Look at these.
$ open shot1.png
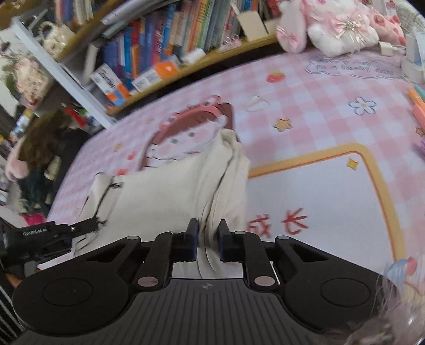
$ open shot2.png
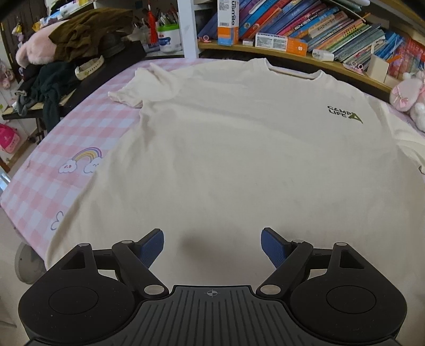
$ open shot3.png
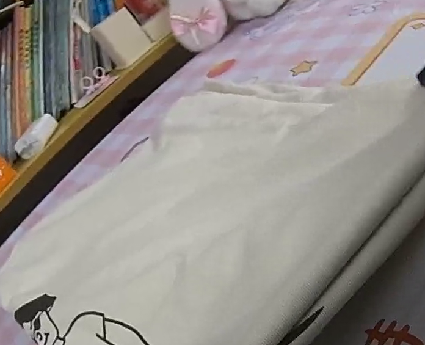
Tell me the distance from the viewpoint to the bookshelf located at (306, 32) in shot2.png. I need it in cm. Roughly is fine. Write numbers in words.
Forty centimetres.
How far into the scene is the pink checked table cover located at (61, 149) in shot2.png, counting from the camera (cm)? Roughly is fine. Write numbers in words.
Twenty-eight centimetres.
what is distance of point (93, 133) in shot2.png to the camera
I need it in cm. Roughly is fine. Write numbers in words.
Thirty centimetres.
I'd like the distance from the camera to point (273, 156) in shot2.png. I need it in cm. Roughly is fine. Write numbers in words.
Twenty-four centimetres.
